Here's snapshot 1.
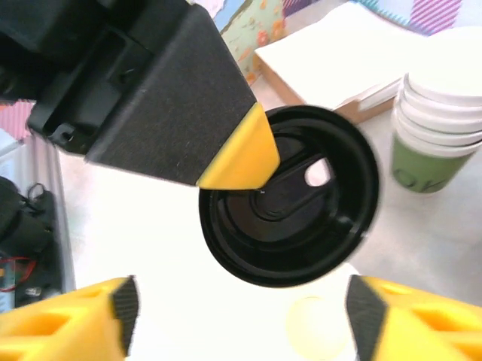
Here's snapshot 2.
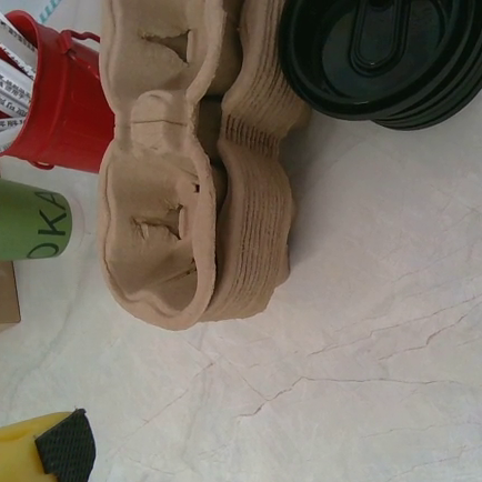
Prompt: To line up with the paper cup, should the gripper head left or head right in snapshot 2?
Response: Left.

